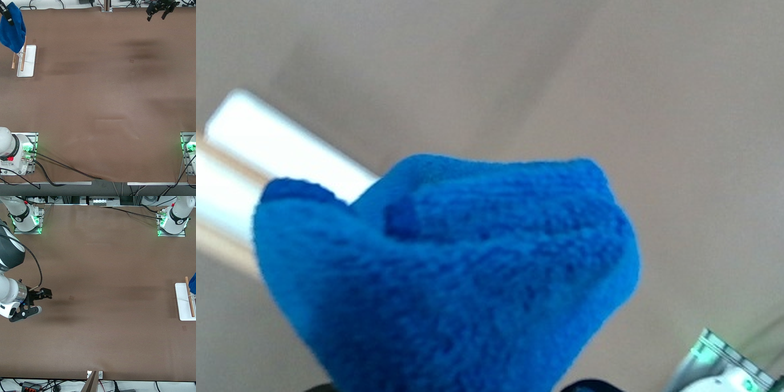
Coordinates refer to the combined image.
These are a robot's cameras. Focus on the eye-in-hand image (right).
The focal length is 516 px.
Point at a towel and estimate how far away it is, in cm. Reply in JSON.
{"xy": [448, 302], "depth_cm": 7.5}
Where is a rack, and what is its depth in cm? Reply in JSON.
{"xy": [237, 174], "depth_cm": 35.3}
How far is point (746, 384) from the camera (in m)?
0.69
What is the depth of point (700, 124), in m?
0.61
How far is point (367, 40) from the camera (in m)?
0.47
